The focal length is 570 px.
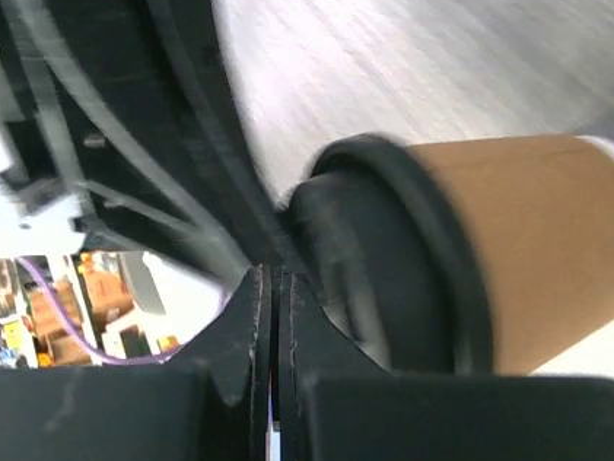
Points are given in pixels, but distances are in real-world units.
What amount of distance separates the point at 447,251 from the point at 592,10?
4.26 inches

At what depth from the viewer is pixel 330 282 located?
0.494 ft

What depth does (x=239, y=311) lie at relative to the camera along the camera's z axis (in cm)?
10.9

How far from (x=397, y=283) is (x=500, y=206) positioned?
3.5cm

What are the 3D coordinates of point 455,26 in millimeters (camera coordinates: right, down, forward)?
(62, -84, 235)

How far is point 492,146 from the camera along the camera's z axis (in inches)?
6.51

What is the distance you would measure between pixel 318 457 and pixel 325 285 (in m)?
0.121

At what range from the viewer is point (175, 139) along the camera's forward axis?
151 mm

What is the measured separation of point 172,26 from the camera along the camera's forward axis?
0.144 metres

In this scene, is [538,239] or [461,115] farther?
[461,115]

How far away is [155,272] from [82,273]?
256.5 cm

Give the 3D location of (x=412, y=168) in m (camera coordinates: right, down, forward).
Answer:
(0.025, -0.015, 0.138)

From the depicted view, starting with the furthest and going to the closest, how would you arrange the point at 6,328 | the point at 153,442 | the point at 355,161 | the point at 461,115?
the point at 6,328
the point at 461,115
the point at 355,161
the point at 153,442

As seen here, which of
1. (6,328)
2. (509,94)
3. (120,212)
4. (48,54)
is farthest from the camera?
(6,328)

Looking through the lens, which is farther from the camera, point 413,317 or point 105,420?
point 413,317

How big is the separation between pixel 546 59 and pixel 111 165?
153 millimetres

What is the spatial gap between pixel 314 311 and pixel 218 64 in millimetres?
81

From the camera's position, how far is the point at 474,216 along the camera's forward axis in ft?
0.450

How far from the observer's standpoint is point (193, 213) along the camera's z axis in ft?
0.521

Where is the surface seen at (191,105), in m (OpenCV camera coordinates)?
(-0.032, -0.034, 0.155)

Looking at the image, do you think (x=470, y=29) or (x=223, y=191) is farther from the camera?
(x=470, y=29)

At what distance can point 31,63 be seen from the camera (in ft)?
0.464

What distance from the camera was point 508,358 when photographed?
0.138 m
